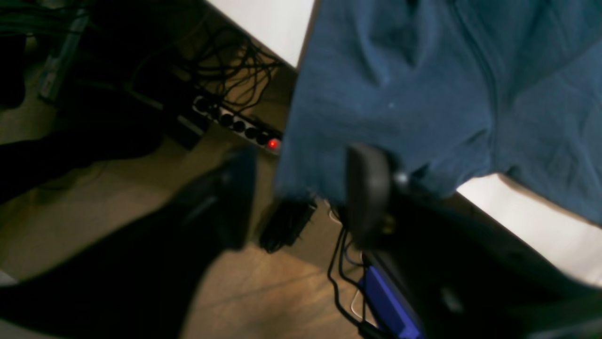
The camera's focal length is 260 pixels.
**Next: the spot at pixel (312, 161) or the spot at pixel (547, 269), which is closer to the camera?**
The spot at pixel (547, 269)

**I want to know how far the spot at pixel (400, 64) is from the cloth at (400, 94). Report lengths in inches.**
About 0.8 inches

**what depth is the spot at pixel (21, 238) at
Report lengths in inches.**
About 34.1 inches

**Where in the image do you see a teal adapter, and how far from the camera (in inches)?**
Not in this picture

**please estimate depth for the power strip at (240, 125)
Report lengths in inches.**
About 31.1 inches

